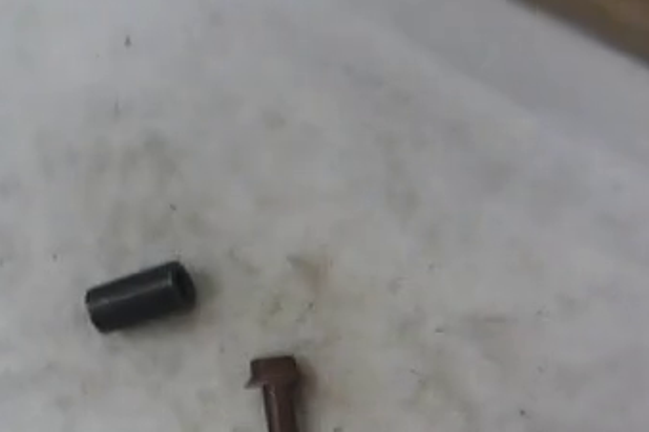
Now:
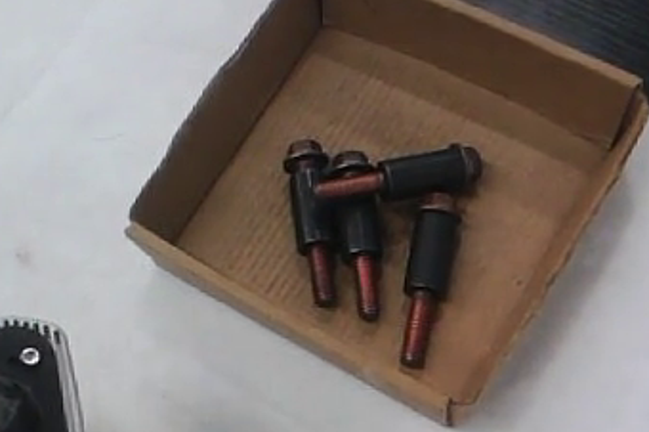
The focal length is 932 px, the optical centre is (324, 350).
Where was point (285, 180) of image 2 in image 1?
out of view
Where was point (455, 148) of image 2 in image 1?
out of view
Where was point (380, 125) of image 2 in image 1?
out of view
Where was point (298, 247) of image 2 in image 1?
out of view
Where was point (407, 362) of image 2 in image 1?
out of view
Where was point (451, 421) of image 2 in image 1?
out of view
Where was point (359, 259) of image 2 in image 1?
out of view
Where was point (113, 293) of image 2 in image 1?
out of view
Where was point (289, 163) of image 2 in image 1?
out of view
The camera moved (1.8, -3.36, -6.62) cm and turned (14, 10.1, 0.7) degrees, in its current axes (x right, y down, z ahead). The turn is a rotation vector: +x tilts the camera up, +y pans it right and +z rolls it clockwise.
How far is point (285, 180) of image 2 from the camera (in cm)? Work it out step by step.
In image 1: out of view, so can't triangulate
Depth by eye ~ 42.1 cm
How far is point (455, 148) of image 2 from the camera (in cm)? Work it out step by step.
In image 1: out of view, so can't triangulate
Depth by eye ~ 39.2 cm
